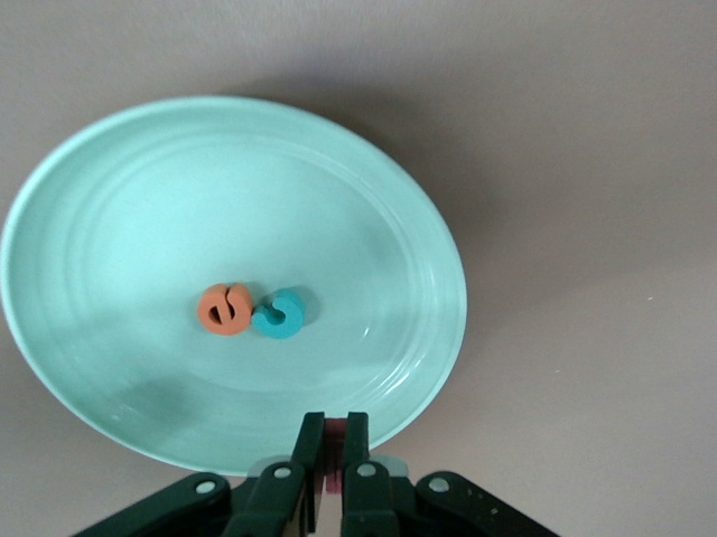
At what distance from the camera does the green plate @ (134, 179) appear?
1. 4.1 cm 2. 8.6 cm 3. 17.9 cm
Answer: 3.
does the spot at pixel (638, 316) sit further than 11 cm away from the lens
1. Yes 2. No
Answer: 1.
Quick check: how far is the spot at pixel (22, 159) from the green plate @ (134, 179)?
1. 4.7 cm 2. 9.0 cm 3. 33.5 cm 4. 17.4 cm
Answer: 1.
does the camera sit more than 8 cm from the spot at pixel (159, 173)
1. Yes 2. No
Answer: 1.
What distance separates the spot at pixel (232, 66) from the camera?
1. 25.2 cm 2. 16.7 cm
Answer: 2.
What is the distance between the camera and the spot at pixel (270, 312)?
1. 42.3 cm 2. 21.3 cm 3. 10.8 cm 4. 5.4 cm
Answer: 2.
How far back from the lens is the spot at pixel (22, 159)?
1. 7.5 cm 2. 27.5 cm 3. 11.5 cm 4. 17.8 cm
Answer: 4.
